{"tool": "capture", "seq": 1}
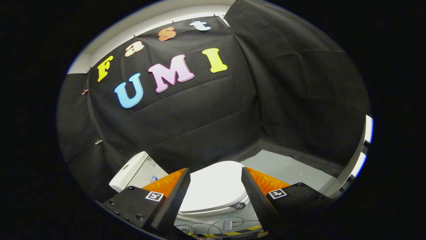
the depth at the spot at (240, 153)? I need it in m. It's roughly 1.111m from the lens.
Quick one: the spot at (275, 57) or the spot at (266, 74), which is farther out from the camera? The spot at (266, 74), by depth.
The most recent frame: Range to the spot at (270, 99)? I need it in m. Maybe 0.878m.
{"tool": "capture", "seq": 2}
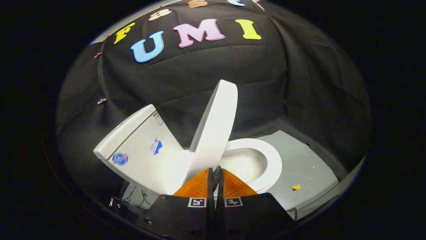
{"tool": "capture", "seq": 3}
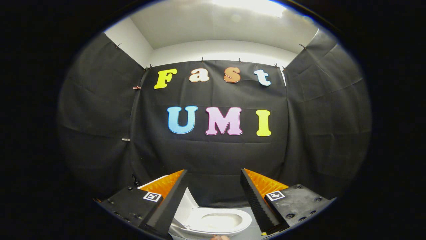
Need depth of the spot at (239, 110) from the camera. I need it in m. I'd say 1.088m.
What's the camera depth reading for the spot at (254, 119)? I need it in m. Looks like 1.061m.
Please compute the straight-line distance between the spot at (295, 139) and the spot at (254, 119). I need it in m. Estimated: 0.514m.
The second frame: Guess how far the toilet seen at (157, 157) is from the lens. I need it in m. 0.345m from the camera.
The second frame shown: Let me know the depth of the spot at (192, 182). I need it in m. I'd estimate 0.101m.
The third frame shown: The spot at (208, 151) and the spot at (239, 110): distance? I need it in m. Roughly 0.548m in a straight line.
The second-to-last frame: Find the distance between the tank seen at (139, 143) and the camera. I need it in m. Approximately 0.290m.
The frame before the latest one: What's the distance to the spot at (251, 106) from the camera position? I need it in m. 0.885m or so.
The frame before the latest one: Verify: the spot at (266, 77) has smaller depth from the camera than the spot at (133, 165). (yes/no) no
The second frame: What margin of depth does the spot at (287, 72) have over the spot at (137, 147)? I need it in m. About 0.451m.
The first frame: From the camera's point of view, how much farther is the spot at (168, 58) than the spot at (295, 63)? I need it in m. Roughly 0.271m farther from the camera.
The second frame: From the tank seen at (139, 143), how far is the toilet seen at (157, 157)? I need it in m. It's about 0.091m.
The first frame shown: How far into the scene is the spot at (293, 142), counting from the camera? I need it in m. The spot at (293, 142) sits about 0.795m away.
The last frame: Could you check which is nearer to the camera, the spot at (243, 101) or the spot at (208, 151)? The spot at (208, 151) is the nearer one.
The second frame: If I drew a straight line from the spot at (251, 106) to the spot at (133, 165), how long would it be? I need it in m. roughly 0.906m
